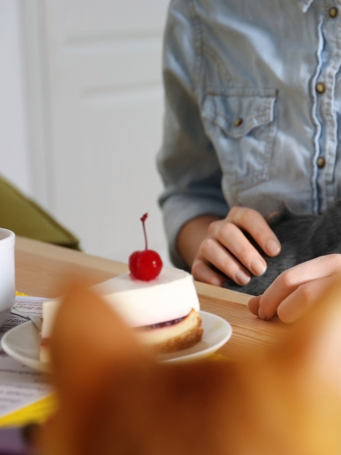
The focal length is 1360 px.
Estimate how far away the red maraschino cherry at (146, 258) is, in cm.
111.5
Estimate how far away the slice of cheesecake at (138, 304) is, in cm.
110.4
